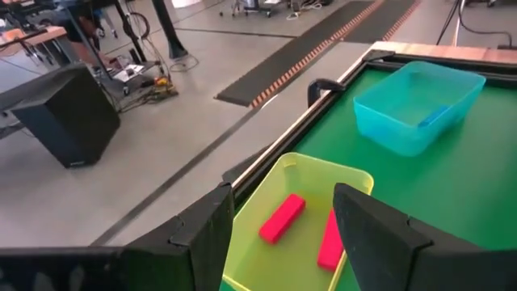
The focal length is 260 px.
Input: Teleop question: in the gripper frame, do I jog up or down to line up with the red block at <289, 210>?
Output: down
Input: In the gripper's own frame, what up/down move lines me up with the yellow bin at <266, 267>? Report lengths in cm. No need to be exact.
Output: 19 cm down
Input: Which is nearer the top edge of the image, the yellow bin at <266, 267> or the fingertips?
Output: the fingertips
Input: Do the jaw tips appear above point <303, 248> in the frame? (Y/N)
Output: Y
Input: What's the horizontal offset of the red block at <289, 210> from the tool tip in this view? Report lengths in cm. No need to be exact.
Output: 3 cm right
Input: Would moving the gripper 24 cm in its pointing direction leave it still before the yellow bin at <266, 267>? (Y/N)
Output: N
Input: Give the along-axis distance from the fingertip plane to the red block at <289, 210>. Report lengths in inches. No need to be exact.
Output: 8 in
